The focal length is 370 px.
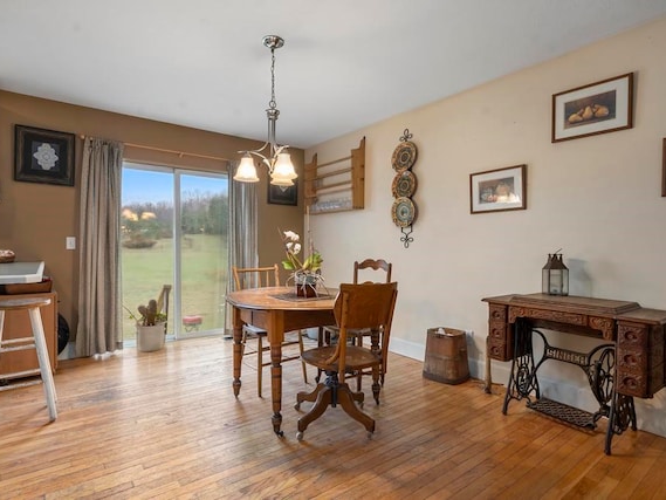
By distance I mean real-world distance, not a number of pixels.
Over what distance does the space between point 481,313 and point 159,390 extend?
2.63 meters

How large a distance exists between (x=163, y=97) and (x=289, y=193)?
200cm

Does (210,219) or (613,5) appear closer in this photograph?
(613,5)

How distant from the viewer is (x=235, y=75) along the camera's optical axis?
9.39 feet

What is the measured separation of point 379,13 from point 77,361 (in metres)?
3.77

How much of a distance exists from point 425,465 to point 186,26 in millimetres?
2820

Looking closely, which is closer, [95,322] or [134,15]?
[134,15]

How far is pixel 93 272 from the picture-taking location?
3464mm

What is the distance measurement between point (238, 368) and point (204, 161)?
2.60m

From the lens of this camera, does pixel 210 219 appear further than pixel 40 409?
Yes

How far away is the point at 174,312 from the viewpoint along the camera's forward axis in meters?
4.13

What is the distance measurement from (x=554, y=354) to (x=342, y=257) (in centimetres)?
250

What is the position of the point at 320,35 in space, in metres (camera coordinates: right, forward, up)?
(-0.09, 2.35, 1.37)

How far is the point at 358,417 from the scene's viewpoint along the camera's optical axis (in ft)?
7.04

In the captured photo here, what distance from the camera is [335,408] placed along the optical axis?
8.33 feet

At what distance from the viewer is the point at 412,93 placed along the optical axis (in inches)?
128

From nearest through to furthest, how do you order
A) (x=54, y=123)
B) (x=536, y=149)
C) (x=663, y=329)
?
(x=663, y=329)
(x=536, y=149)
(x=54, y=123)

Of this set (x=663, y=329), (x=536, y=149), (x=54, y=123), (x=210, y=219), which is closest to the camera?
(x=663, y=329)

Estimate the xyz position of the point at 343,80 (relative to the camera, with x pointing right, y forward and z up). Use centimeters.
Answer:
(8, 299, 137)

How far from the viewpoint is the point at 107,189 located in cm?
355

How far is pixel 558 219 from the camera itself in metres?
2.66

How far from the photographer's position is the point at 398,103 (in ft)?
11.4

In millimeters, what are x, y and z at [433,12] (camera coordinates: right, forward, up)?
(568, 2121, 1349)
